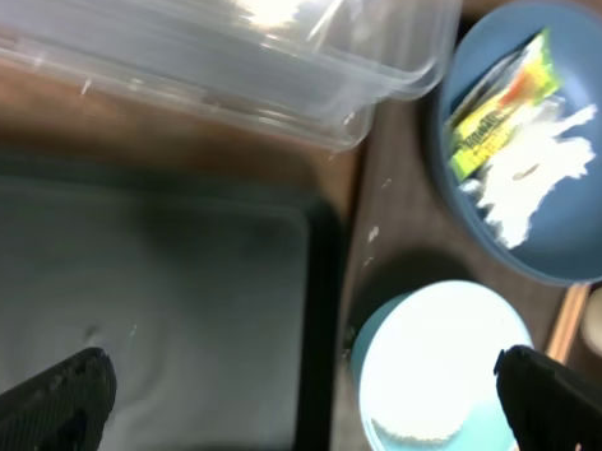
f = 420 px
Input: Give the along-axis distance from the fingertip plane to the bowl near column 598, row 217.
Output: Approximately 23 cm.
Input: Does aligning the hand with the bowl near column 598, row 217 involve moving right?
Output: Yes.
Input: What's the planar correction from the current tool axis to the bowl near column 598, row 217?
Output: 24 cm right, then 7 cm down.
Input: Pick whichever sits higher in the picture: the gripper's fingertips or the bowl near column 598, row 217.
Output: The bowl near column 598, row 217.
